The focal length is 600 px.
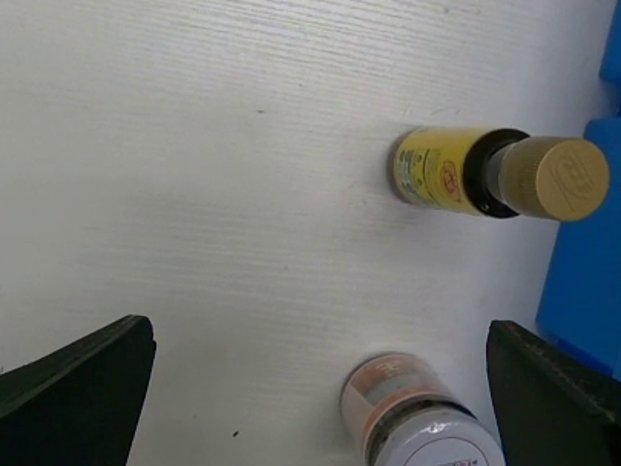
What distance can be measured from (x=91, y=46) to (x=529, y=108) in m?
0.240

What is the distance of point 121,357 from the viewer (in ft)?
0.431

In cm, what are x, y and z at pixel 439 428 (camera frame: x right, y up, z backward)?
(5.8, -8.8, -26.3)

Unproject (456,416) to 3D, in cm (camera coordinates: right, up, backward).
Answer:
(6.6, -8.4, -26.8)

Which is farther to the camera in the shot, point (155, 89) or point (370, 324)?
point (370, 324)

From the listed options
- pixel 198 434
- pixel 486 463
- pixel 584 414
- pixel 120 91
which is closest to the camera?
pixel 584 414

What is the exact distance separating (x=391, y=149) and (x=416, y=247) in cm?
5.8

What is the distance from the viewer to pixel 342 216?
0.339 m

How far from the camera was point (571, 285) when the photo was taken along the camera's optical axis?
332 millimetres

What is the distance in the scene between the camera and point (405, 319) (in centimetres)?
35.3

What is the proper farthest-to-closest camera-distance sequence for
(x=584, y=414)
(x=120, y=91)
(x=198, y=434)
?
(x=198, y=434) → (x=120, y=91) → (x=584, y=414)

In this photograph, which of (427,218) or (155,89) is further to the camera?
(427,218)

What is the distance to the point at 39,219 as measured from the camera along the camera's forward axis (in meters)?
0.316

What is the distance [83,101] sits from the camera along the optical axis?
1.023 feet

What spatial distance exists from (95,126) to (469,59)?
0.204 metres

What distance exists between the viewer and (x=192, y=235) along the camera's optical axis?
328mm

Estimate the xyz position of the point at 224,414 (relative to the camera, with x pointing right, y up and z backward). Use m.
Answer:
(-0.049, -0.105, -0.344)

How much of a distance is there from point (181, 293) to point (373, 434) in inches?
5.04

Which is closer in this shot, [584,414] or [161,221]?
[584,414]

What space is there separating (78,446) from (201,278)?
223 millimetres

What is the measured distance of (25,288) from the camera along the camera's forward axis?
0.320m

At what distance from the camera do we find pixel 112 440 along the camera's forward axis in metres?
0.126

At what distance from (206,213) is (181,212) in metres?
0.013
